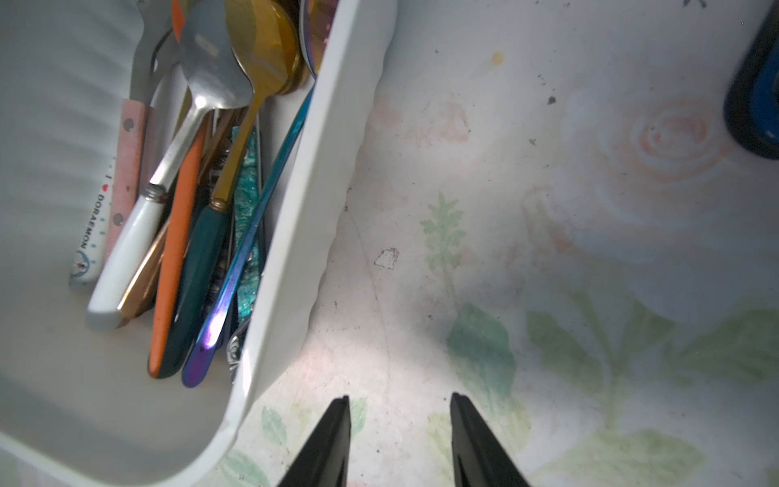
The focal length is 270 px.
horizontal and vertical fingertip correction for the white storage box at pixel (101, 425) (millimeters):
113 left; 16 down
